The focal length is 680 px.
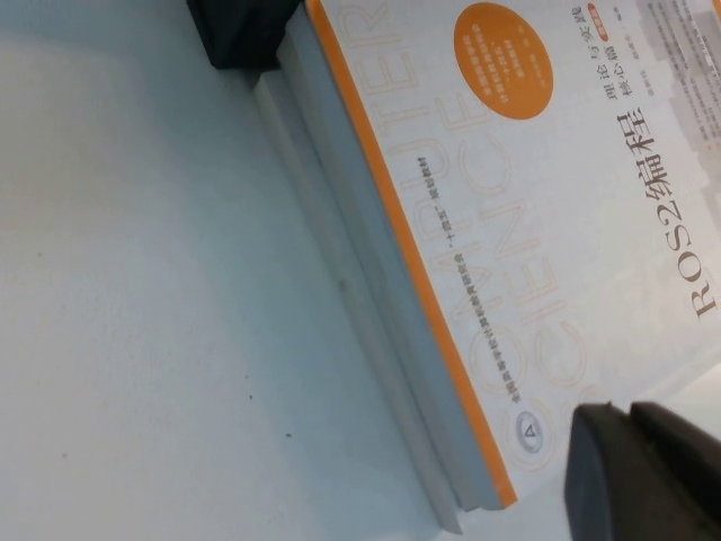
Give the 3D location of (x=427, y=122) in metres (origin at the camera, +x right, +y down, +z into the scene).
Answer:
(0.027, -0.059, 0.254)

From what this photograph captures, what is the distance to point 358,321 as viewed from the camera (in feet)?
0.910

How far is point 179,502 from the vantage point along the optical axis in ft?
0.754

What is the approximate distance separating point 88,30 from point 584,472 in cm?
24.5

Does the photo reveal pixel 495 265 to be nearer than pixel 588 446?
No

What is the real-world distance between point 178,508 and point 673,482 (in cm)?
18.2

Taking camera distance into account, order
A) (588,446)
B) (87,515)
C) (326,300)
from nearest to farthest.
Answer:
(588,446) < (87,515) < (326,300)

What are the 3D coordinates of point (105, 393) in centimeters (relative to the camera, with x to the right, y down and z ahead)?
(-8.4, 3.8, 22.8)

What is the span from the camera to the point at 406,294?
0.245 metres

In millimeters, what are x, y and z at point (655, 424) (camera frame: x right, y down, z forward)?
(44, 21, 101)

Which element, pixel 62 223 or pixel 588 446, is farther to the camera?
pixel 62 223

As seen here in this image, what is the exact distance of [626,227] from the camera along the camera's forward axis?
0.295 metres

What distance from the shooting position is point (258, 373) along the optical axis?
0.837 feet

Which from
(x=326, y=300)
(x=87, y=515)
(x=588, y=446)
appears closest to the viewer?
(x=588, y=446)

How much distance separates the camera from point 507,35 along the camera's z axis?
285mm

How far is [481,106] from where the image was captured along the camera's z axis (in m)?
0.268

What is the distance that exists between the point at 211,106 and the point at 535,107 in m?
0.134

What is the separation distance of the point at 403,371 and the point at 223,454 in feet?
0.248

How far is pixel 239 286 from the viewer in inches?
10.29

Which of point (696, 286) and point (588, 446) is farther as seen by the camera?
point (696, 286)

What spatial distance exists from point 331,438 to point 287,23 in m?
0.159

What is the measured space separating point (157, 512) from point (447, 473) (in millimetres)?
108

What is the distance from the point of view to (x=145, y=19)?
0.908ft
